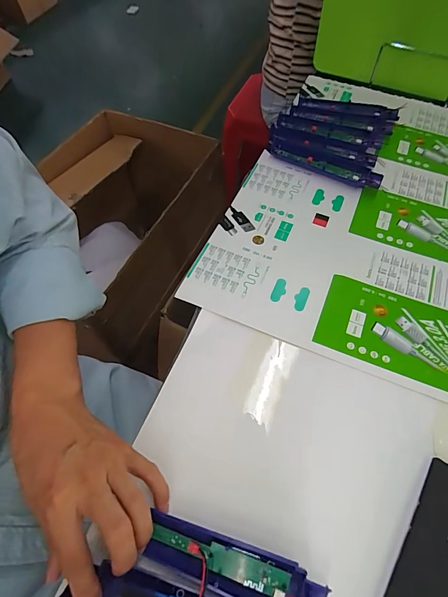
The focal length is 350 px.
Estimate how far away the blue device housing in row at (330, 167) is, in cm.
53.4
